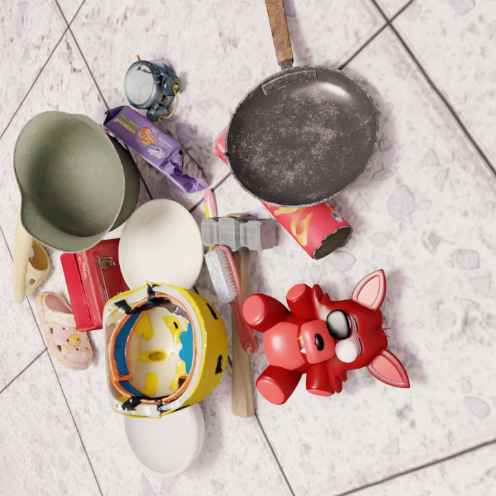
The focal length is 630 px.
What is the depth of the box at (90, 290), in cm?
117.7
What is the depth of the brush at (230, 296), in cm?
95.1
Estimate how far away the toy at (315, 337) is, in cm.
84.9
